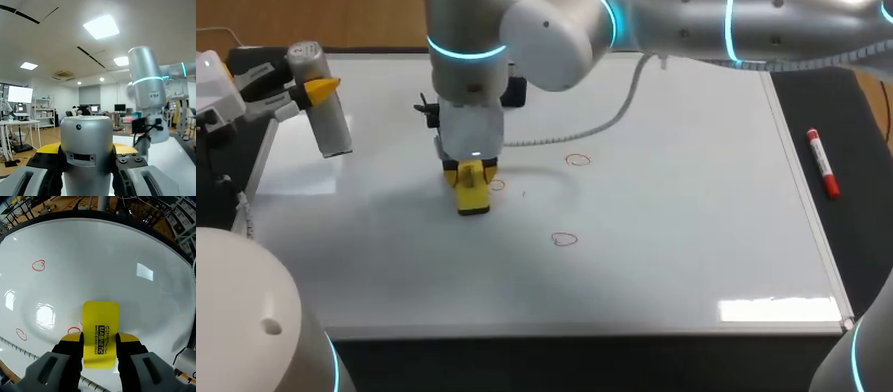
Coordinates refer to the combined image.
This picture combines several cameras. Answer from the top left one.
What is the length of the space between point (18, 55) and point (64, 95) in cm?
378.6

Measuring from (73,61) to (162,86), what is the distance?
348.2 cm

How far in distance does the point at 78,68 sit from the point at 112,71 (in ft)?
4.789

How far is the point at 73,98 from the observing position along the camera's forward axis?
6239 mm

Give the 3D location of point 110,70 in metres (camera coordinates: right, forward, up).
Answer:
(0.575, 4.301, 1.188)

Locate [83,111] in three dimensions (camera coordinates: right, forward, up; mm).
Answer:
(-827, 5803, -778)

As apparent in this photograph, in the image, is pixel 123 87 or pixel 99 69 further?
pixel 123 87

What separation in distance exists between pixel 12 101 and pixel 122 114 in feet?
15.680

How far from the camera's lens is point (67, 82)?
5.541 meters

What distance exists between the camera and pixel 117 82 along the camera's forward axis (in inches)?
224.98

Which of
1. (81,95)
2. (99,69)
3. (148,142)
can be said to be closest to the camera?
(148,142)

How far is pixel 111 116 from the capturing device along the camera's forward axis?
5312 mm

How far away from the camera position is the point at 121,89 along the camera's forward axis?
5.587 metres

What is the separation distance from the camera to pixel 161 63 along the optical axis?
3.256 m

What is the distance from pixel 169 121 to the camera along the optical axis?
410.6cm

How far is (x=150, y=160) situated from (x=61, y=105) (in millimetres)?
5732

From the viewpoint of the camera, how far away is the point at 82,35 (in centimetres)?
205.8

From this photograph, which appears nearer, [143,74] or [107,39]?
[143,74]

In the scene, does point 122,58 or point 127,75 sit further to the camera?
point 127,75

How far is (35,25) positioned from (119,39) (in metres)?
2.004

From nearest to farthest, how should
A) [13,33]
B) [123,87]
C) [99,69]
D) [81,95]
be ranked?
[13,33] < [99,69] < [123,87] < [81,95]

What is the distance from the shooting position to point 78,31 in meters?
1.899

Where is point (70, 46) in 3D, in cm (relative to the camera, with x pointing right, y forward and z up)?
(-72.7, 243.0, 141.5)
